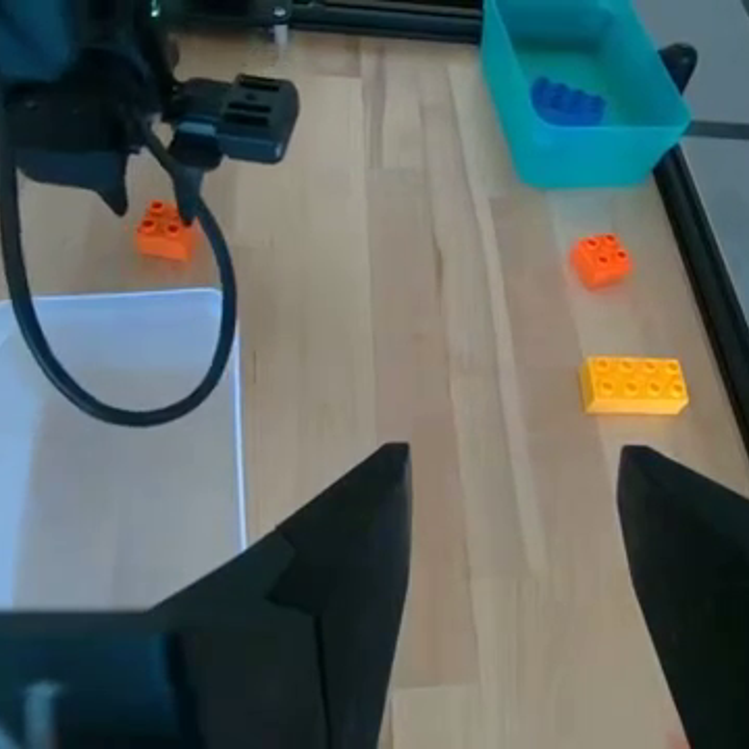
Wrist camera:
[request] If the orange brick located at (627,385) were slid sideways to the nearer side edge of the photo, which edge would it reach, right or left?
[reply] right
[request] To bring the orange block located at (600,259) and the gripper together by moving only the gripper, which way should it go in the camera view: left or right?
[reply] right
